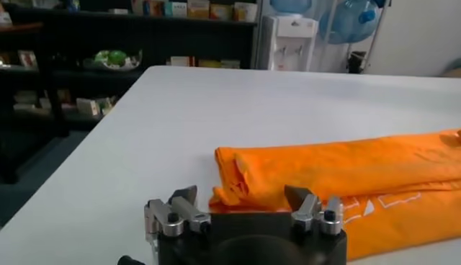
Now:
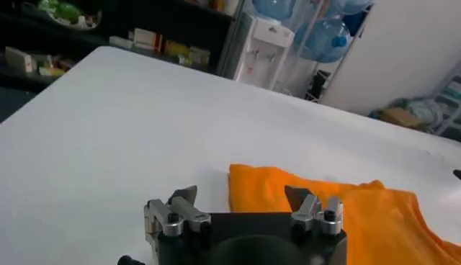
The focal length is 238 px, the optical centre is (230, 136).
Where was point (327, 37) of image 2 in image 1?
[353, 16]
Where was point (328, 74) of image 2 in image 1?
[364, 53]
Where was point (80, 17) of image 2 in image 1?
[126, 59]
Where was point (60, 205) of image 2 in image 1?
[152, 163]
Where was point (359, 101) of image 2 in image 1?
[407, 73]
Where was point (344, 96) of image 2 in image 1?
[388, 72]
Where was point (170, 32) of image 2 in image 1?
[201, 53]
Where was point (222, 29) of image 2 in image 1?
[246, 37]
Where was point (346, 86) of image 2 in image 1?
[387, 61]
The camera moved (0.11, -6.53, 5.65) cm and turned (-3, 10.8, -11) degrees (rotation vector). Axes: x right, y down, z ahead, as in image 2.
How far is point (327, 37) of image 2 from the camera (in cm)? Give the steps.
Same point in image 1: (353, 16)
Lens distortion: small
Corrected for the turn = (353, 16) rotated by (3, -10.8, 11) degrees = (323, 31)
Parallax in y = 31 - 37 = -6 px, too small to triangulate
Depth ≈ 147.5 cm
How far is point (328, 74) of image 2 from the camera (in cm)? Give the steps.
Same point in image 1: (364, 53)
Lens distortion: small
Corrected for the turn = (364, 53) rotated by (3, -10.8, 11) degrees = (325, 68)
Parallax in y = 68 - 74 = -6 px, too small to triangulate
Depth ≈ 185.1 cm
